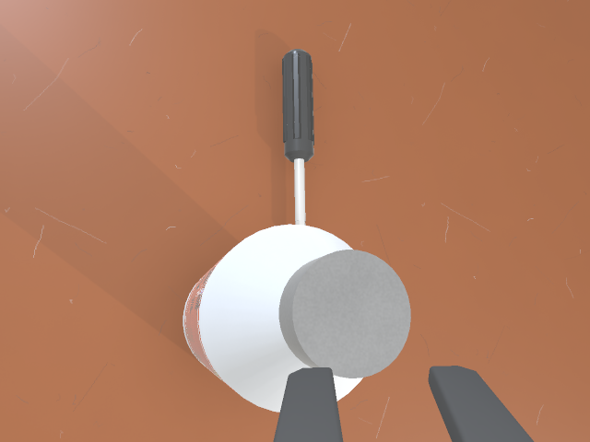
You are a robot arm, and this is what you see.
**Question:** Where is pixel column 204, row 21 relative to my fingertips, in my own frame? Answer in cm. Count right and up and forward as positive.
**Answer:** (-6.0, +5.3, +25.7)

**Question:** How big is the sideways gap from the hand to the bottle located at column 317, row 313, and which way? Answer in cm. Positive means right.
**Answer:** -0.8

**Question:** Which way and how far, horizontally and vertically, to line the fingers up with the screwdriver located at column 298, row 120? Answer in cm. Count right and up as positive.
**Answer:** (-0.6, +0.1)

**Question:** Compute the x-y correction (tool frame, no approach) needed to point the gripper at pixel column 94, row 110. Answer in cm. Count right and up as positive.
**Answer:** (-11.6, +0.8)

